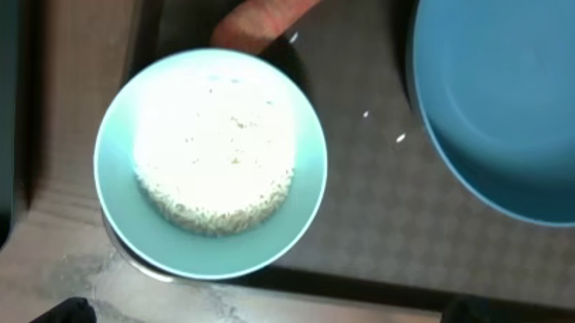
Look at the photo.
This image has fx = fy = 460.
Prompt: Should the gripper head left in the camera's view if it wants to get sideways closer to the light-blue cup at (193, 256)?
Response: Yes

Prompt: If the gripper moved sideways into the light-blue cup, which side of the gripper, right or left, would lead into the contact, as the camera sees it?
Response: Left

